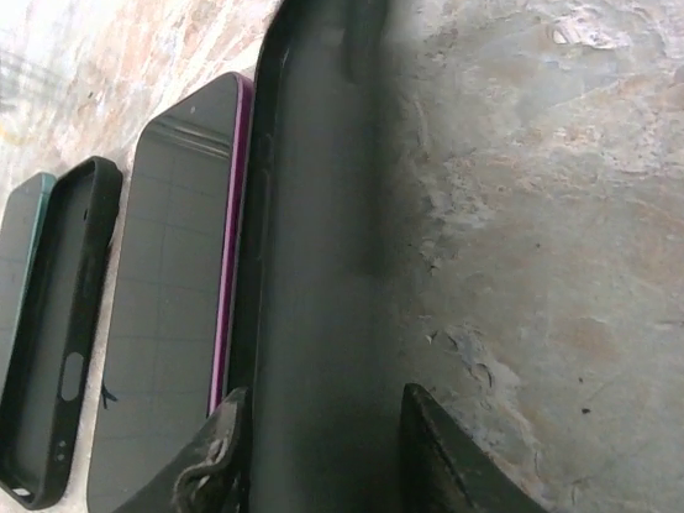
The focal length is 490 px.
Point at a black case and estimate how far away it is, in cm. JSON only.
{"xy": [32, 446], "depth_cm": 21.0}
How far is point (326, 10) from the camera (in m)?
0.146
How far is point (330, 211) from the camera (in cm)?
12.4
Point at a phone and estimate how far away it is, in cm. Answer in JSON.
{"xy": [24, 214], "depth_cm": 28.2}
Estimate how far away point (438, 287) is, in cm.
10.1
